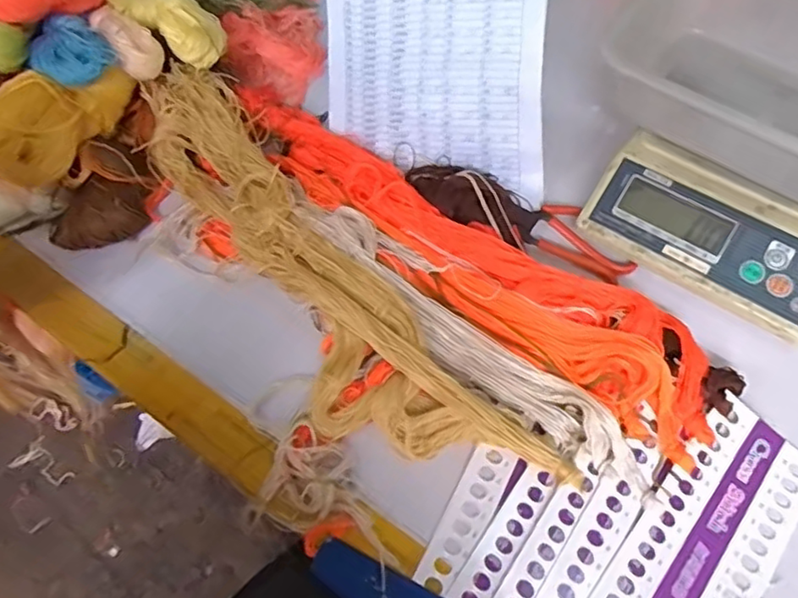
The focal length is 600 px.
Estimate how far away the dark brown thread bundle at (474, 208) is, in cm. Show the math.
Opposite edges: (408, 170), (535, 226)
True size ≈ 12.6 cm
Apparent size = sqrt((535 - 408)^2 + (226 - 170)^2) = 139 px
Distance = focal length * true size / apparent size = 600 * 12.6 / 139 = 54.4 cm
